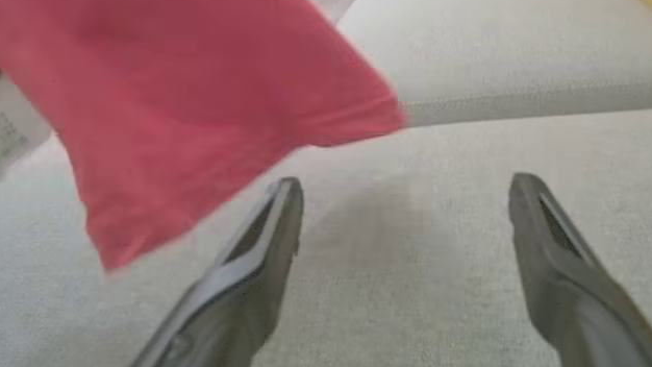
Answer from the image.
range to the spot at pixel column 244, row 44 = 236 mm
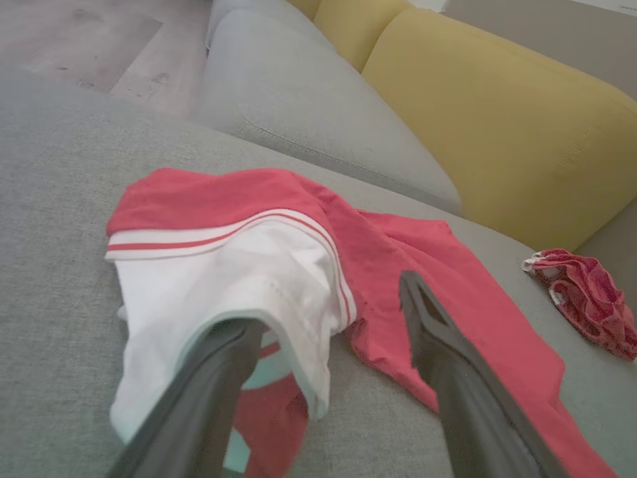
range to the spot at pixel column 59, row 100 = 274 mm
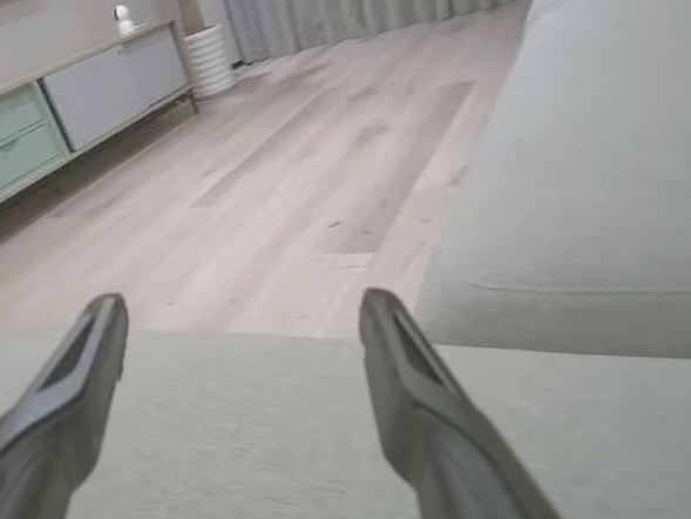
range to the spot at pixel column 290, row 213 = 1570 mm
